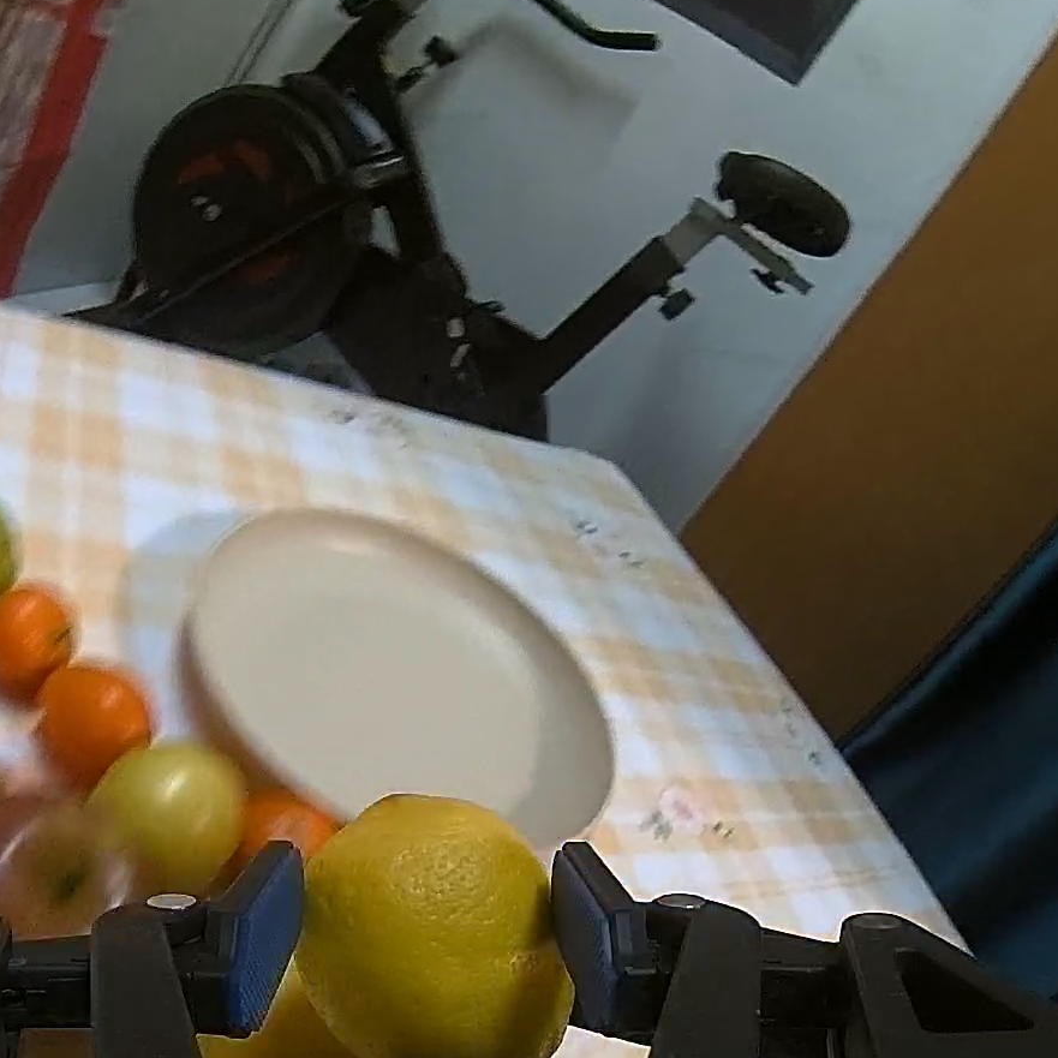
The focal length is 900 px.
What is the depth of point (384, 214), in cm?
127.5
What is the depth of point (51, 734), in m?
0.266
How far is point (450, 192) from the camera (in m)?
1.445
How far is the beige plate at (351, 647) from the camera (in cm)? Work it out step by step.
Physical size ≈ 18.8 cm
Edges: (202, 568), (601, 808)
Size in pixels = √((601 − 202)² + (808 − 568)²) = 466 px
Distance = focal length × physical size ÷ size in pixels = 900 × 18.8 ÷ 466 = 36.3 cm
